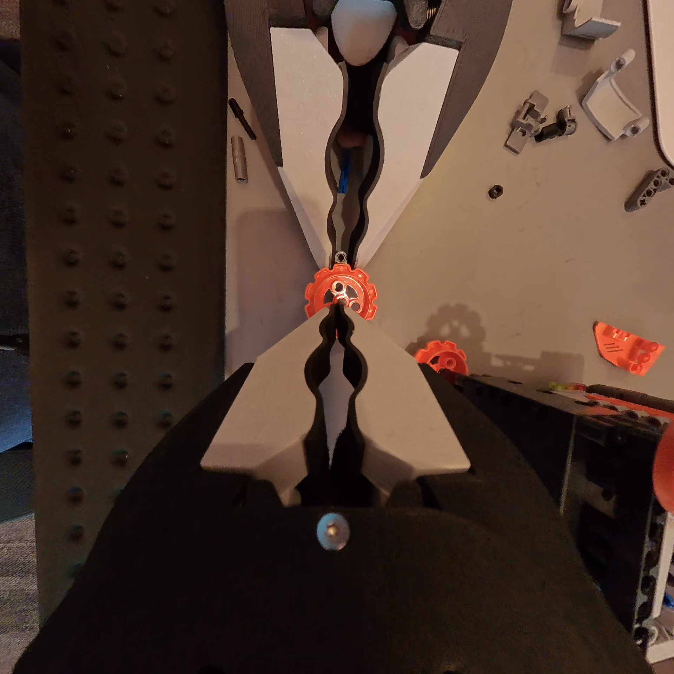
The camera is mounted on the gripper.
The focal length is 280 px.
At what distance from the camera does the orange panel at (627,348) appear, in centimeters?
19.5 centimeters
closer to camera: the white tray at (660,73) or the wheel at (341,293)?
the wheel
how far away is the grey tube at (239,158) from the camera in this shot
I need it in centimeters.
16.6 centimeters
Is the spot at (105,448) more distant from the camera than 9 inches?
no
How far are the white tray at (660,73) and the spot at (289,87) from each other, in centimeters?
25.6 centimeters
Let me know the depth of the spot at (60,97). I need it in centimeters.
14.4 centimeters
